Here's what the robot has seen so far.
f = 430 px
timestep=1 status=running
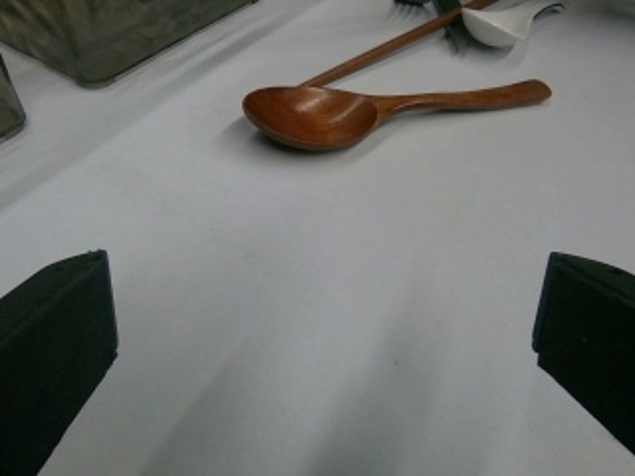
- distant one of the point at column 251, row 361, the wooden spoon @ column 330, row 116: wooden spoon @ column 330, row 116
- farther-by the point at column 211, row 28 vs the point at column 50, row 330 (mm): 192
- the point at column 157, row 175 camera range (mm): 176
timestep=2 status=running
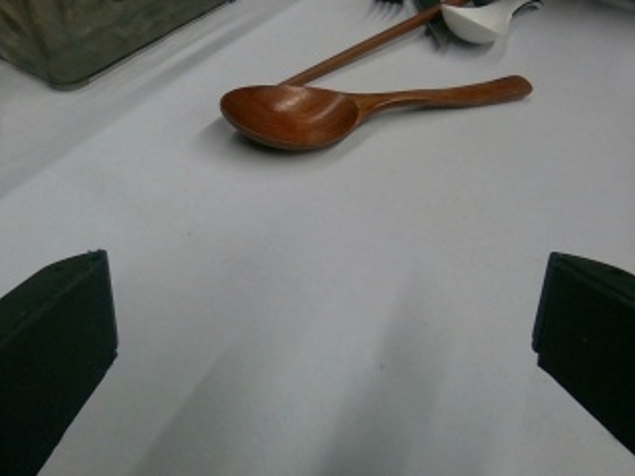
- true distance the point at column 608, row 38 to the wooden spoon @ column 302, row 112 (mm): 276
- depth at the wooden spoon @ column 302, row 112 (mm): 194
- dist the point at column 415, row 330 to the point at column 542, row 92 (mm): 196
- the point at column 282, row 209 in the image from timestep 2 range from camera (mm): 174
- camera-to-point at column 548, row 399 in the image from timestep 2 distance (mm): 144
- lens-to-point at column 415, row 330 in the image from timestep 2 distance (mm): 150
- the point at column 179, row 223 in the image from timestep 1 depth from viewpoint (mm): 163
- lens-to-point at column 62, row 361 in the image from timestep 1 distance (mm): 66
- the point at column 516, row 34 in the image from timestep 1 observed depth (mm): 281
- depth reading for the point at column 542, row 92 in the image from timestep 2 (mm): 268
